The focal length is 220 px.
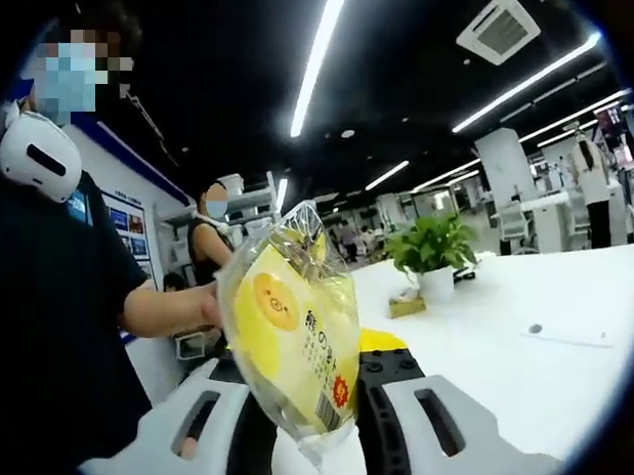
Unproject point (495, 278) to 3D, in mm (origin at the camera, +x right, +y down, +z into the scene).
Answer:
(710, 168, 636)

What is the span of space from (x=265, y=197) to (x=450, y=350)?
2392mm

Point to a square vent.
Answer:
[502,29]

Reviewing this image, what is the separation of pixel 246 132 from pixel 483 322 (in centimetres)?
311.0

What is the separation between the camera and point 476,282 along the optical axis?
0.700 metres

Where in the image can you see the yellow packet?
(294, 346)

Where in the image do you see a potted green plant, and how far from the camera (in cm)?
(432, 249), 64.7 cm

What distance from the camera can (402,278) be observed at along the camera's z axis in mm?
1184

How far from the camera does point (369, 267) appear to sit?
1865mm

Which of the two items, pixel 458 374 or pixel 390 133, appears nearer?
pixel 458 374

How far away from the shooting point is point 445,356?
379mm

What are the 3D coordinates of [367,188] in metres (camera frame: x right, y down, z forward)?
(1.305, -1.265, 5.438)

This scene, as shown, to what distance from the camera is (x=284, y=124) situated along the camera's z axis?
2663 mm

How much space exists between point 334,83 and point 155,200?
8.523 feet

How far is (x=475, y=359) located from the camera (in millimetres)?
313

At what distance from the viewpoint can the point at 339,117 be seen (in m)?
2.762

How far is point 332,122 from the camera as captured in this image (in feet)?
9.372

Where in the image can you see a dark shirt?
[48, 331]

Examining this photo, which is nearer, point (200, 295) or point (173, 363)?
point (200, 295)

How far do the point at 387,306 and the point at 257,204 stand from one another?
2237mm

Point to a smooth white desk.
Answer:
(519, 372)

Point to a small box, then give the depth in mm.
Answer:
(405, 306), 682 mm

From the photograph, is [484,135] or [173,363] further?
[484,135]
